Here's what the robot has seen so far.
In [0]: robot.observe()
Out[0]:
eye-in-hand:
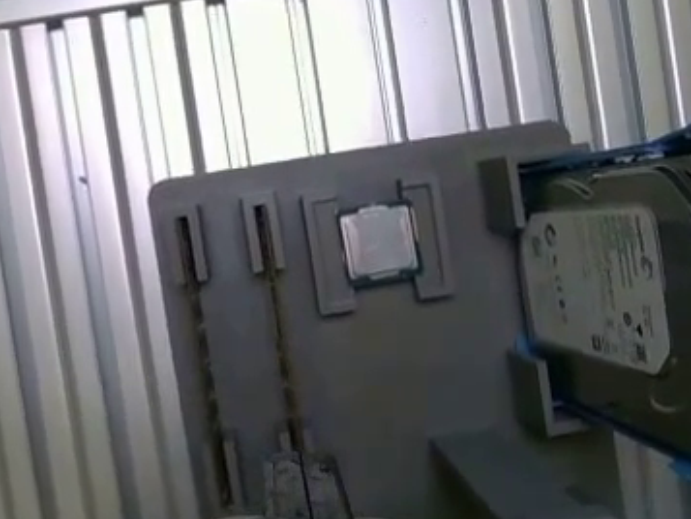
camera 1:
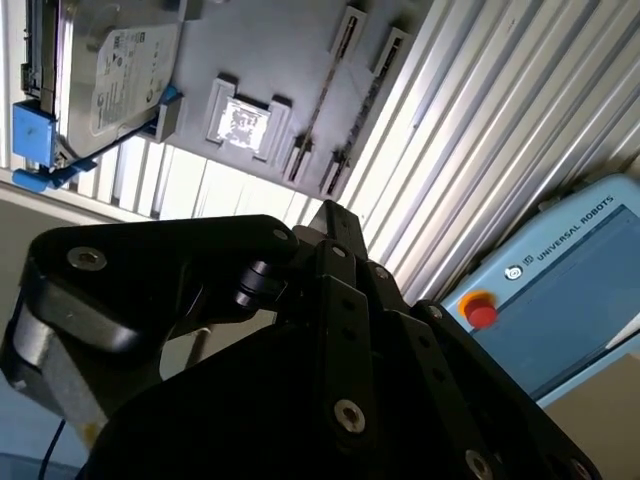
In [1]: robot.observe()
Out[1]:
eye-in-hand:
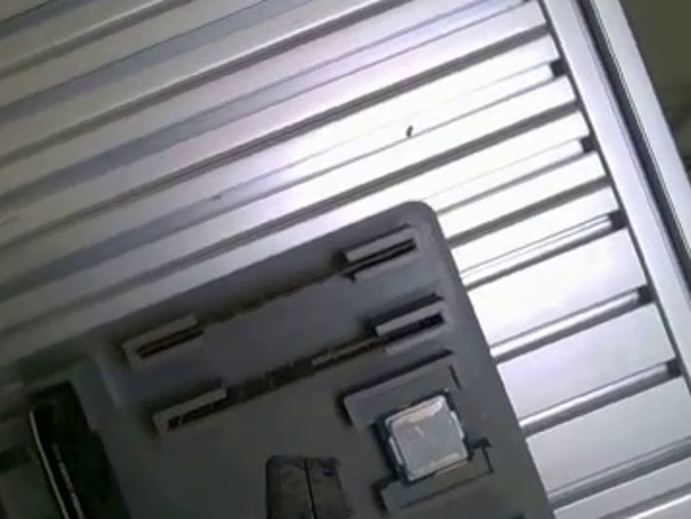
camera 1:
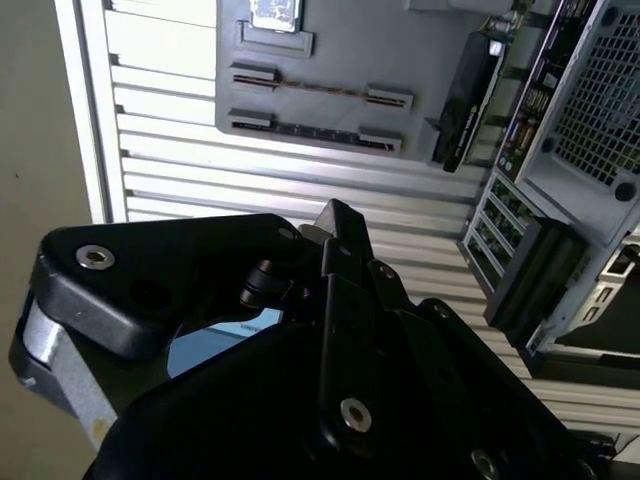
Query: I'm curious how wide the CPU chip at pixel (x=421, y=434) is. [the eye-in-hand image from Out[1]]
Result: 0.036 m.
